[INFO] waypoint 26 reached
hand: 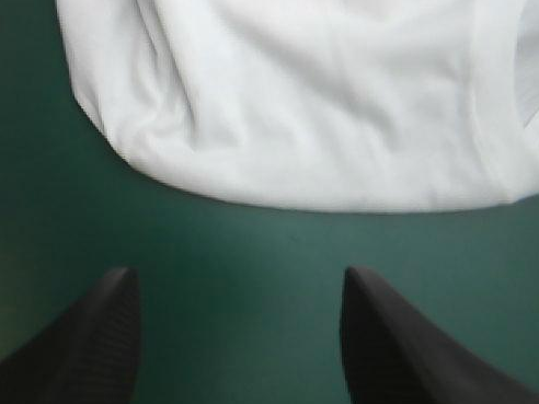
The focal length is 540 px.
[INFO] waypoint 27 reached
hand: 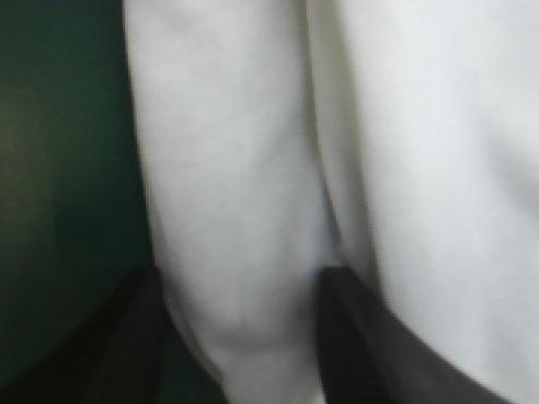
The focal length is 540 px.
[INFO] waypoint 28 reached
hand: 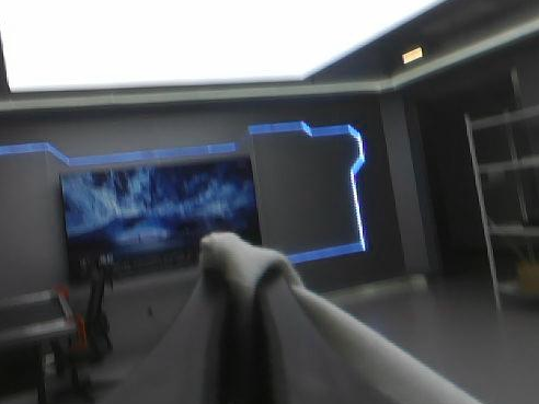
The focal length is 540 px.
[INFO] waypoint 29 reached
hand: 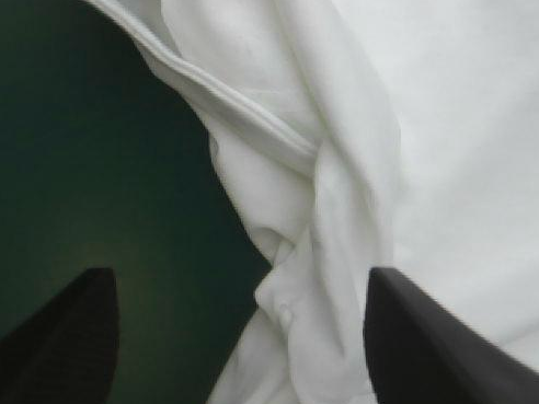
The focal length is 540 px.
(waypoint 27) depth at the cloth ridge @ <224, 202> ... 4 inches
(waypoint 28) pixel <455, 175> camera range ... 252 inches
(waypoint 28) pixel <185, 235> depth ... 228 inches
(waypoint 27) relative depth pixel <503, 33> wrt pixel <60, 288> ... -1 inch
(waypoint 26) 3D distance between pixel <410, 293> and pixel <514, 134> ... 4 inches
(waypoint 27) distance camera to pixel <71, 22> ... 4 inches
